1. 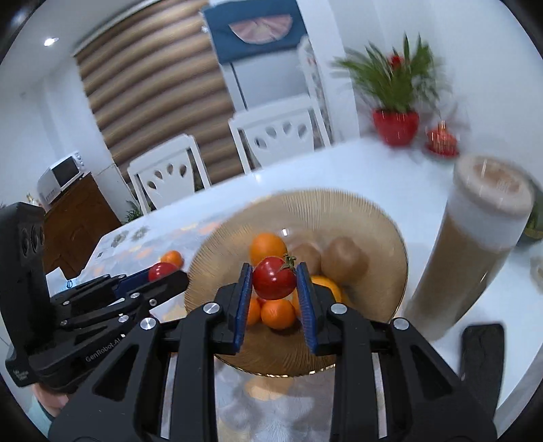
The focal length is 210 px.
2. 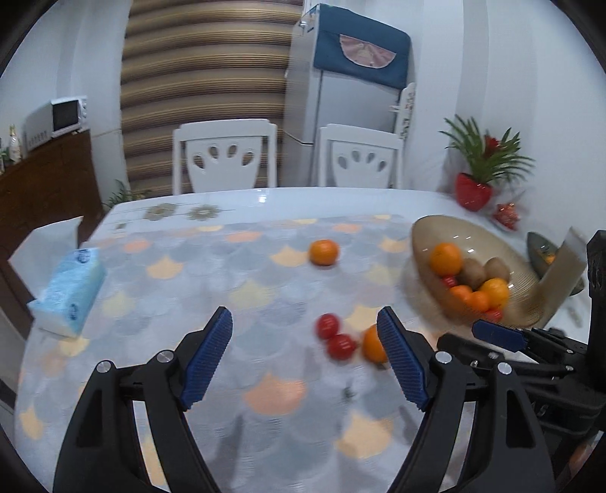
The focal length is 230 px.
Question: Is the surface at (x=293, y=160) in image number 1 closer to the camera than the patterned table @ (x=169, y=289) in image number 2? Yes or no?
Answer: No.

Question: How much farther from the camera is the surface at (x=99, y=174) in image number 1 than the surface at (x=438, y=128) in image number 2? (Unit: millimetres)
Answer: 844 millimeters.

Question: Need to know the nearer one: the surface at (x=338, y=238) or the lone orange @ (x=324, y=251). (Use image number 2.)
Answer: The lone orange @ (x=324, y=251).

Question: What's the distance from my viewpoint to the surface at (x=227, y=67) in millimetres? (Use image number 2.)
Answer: ~1217 millimeters.

